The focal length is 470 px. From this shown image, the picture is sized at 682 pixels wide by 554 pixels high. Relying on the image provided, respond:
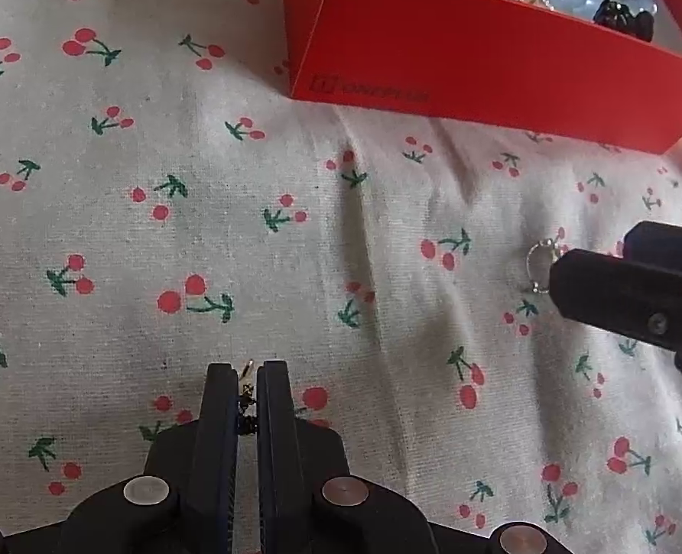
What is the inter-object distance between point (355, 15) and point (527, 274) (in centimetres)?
9.7

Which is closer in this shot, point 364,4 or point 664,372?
point 364,4

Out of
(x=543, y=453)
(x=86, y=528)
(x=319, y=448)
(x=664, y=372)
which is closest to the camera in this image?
(x=86, y=528)

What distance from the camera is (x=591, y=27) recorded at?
0.501ft

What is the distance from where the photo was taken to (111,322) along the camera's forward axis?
0.131 metres

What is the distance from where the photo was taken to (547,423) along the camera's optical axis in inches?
6.19

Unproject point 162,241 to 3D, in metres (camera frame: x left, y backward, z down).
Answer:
(0.046, -0.141, -0.009)

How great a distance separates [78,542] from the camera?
0.207 ft

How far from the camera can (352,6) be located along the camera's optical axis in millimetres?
142

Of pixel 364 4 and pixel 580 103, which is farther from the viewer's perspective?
pixel 580 103

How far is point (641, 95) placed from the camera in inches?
7.30

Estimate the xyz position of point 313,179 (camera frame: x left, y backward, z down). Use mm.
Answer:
(8, -161, -28)

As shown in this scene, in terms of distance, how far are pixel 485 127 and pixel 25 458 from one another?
180 mm

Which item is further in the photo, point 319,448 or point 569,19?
point 569,19

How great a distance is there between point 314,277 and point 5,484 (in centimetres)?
9.7

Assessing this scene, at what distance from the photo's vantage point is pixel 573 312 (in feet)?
0.477

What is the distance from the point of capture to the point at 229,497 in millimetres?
80

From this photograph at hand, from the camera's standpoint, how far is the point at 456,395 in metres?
0.152

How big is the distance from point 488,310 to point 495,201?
0.039m

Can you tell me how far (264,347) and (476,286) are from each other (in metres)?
0.069

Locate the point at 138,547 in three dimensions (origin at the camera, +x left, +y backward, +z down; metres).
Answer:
(0.027, -0.068, 0.039)

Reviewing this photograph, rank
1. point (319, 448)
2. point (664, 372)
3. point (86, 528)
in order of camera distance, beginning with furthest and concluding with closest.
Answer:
1. point (664, 372)
2. point (319, 448)
3. point (86, 528)

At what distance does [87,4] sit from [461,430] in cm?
17.6
